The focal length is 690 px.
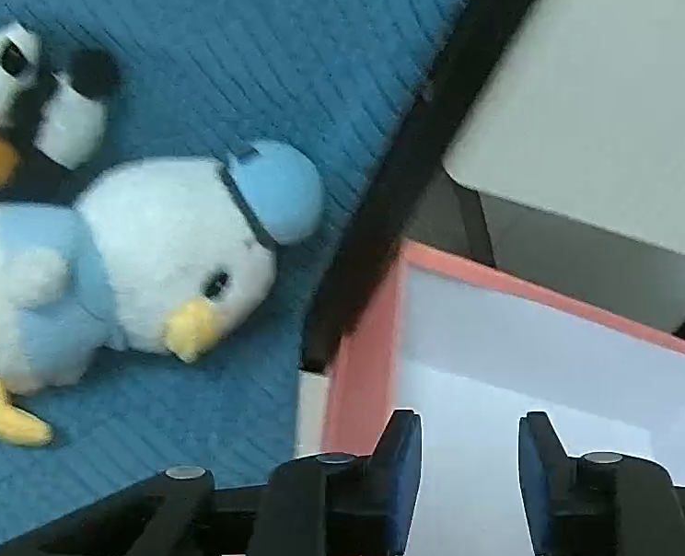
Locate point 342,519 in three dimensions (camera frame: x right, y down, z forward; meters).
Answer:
(-0.001, 0.035, 0.097)

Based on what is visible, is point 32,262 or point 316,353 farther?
point 316,353

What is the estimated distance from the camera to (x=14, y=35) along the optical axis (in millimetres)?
382

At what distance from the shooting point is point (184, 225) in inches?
15.73

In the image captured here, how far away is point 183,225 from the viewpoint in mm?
399

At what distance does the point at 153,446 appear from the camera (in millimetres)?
428

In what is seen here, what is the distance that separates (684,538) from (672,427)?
0.57 meters

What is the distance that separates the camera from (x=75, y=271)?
0.38 m

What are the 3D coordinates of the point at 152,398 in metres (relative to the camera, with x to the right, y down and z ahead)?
(-0.131, 0.080, 0.449)

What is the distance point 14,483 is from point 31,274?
0.426ft

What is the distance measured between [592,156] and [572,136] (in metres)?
0.03

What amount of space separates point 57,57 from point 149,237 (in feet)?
0.47

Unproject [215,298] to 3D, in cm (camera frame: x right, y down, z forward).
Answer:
(-7.8, 1.2, 41.5)

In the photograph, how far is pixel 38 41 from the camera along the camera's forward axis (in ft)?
1.30

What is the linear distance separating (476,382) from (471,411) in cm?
2.9

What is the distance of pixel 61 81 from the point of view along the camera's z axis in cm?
41.2

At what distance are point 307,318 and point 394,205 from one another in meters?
0.13

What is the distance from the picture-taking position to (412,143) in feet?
1.35

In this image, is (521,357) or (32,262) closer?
(32,262)

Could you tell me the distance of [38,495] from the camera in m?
0.38
